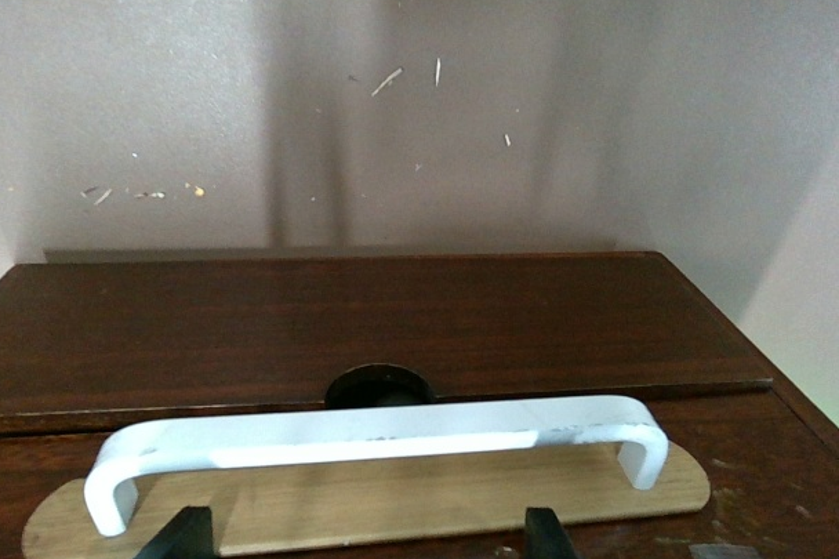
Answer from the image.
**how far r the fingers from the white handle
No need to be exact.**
about 4 centimetres

